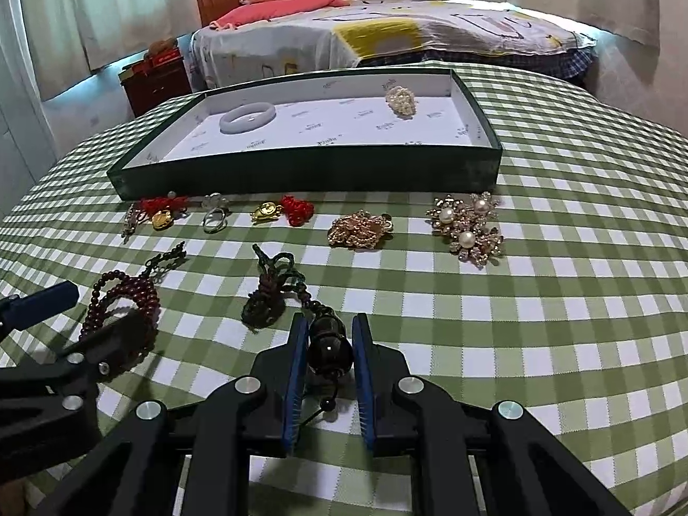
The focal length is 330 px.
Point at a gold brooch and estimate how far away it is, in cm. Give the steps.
Position in the image: (358, 230)
Edge pixels: (331, 227), (391, 231)
Span in the image = √((391 - 331)² + (231 - 227)²) = 60 px
Actual span ≈ 3.5 cm
Depth = focal length · actual span / span in the image = 330 · 3.5 / 60 = 19.2 cm
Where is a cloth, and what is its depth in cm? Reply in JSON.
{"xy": [253, 12], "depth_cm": 170.3}
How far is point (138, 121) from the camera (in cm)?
50.2
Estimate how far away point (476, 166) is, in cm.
18.8
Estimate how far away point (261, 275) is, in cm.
17.2
